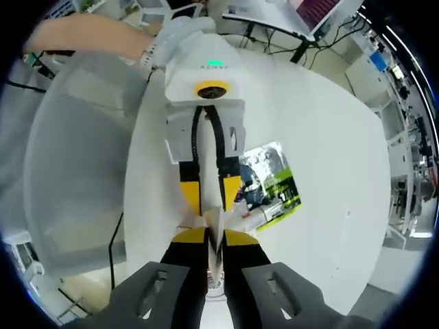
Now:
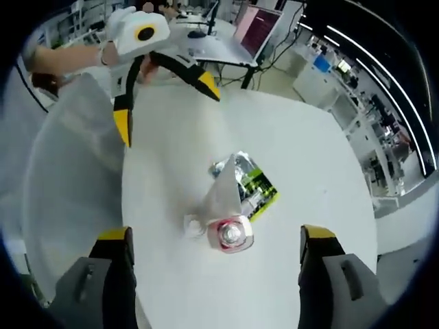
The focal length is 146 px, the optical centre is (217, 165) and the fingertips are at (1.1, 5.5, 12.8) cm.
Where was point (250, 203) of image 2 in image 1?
[265, 215]
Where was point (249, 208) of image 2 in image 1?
[262, 220]
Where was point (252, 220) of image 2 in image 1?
[261, 229]
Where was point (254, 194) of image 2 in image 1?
[274, 204]
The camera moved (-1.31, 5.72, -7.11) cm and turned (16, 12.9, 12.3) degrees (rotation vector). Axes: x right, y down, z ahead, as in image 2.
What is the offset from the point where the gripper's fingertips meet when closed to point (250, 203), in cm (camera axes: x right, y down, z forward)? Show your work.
Match in image 1: (265, 215)
Lens distortion: small
Without the rotation = (265, 215) rotated by (-16, -12.9, -12.3) degrees = (249, 252)
Parallax in y = 252 - 203 = 49 px
Pixels from centre = 252 - 165 = 87 px
Depth = (focal length * move down - pixels from centre * move ahead) / parallax = (146 * 5.72 - 87 * (-7.11)) / 49 = (835.12 - (-618.57)) / 49 = 1453.69 / 49 = 29.7 cm
Right of the camera ~ 7.1 cm
Down from the camera ~ 8.2 cm
From the fingertips = (right, down, depth) - fingertips = (7.1, 8.2, 29.7) - (1.1, 5.5, 12.8) = (6.0, 2.7, 16.9) cm
Between the fingers? no
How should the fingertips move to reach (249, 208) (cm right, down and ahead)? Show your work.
Match in image 1: (262, 220)
Lens distortion: small
Without the rotation = (262, 220) rotated by (-16, -12.9, -12.3) degrees = (248, 259)
Parallax in y = 259 - 208 = 51 px
Pixels from centre = 259 - 165 = 94 px
Depth = (focal length * move down - pixels from centre * move ahead) / parallax = (146 * 5.72 - 94 * (-7.11)) / 51 = (835.12 - (-668.34)) / 51 = 1503.46 / 51 = 29.5 cm
Right of the camera ~ 6.8 cm
Down from the camera ~ 9.2 cm
From the fingertips = (right, down, depth) - fingertips = (6.8, 9.2, 29.5) - (1.1, 5.5, 12.8) = (5.7, 3.7, 16.7) cm
Between the fingers? no
